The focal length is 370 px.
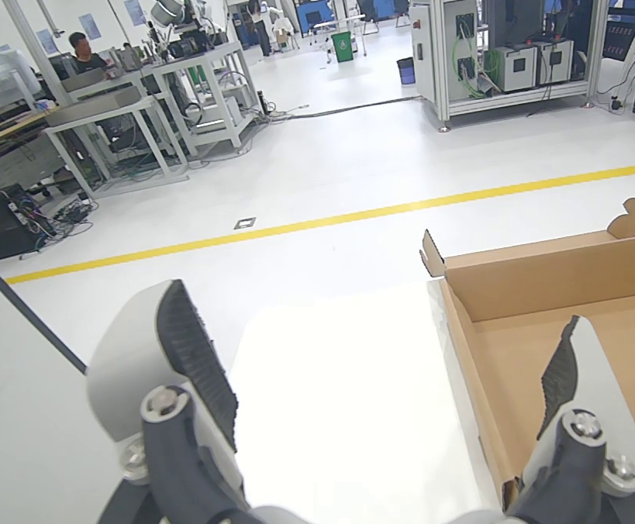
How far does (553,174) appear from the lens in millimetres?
1985

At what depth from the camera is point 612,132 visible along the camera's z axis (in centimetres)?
222.2

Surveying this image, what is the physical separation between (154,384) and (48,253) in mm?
3335

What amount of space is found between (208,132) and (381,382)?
150.34 inches

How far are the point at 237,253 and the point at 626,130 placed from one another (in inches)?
101.76

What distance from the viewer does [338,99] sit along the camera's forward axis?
14.451 feet

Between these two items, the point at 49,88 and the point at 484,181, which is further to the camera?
the point at 49,88

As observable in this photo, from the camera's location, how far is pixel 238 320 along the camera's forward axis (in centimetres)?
165.8

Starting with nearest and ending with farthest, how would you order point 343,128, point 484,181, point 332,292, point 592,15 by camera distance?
point 332,292
point 484,181
point 592,15
point 343,128

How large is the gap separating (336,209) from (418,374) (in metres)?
1.975

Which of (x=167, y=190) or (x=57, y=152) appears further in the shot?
(x=57, y=152)

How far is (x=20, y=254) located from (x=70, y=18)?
3494mm

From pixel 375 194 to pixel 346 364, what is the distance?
6.607 ft

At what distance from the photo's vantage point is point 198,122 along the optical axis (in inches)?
150.41

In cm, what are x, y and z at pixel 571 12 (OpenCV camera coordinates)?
(194.5, -195.9, 269.0)

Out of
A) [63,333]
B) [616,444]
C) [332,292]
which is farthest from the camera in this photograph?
[63,333]

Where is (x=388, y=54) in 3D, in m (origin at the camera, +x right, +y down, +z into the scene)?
(1.051, -3.060, 5.622)

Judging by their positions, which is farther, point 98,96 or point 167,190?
point 98,96

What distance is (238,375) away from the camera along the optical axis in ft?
1.396

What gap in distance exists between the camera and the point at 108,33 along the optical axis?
16.548ft

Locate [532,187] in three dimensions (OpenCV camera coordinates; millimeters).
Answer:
(1177, -422, 1934)

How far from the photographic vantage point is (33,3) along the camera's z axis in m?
3.876

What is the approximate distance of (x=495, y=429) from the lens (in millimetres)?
218
